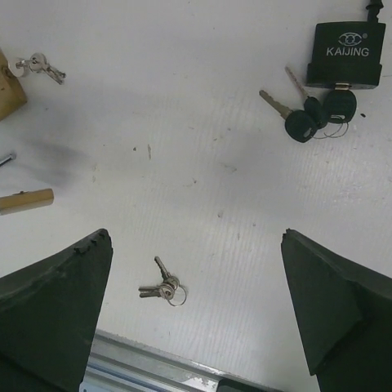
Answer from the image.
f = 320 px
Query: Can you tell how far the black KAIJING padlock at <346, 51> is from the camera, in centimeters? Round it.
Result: 25 centimeters
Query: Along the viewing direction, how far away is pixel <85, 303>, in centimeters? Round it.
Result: 11 centimeters
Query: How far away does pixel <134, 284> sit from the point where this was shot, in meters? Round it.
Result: 0.37 meters
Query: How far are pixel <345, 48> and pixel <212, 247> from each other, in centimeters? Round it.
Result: 22 centimeters
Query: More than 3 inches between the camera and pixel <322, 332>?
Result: Yes
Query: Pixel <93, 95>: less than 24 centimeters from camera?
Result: No
